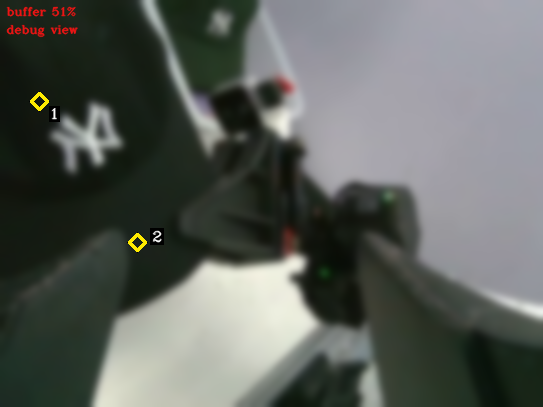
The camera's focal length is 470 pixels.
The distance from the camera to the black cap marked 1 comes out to 0.225 metres.
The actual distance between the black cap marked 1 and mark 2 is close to 0.093 metres.
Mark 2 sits 0.271 metres from the camera.
